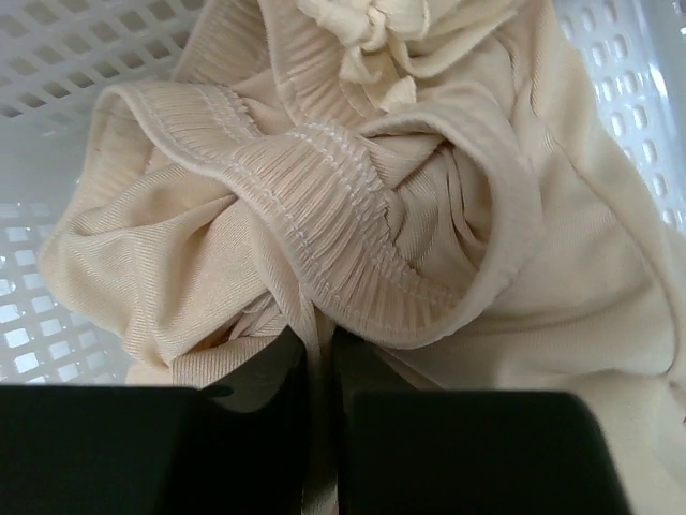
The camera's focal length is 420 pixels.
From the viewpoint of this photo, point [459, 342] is 0.131 m away.
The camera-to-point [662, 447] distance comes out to 0.144 m.
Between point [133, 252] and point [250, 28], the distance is 0.083 m.
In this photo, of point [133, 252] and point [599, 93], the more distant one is point [599, 93].
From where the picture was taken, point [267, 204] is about 0.108 m away.
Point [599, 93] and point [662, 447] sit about 0.142 m from each other.
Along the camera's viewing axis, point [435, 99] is 0.135 m out.
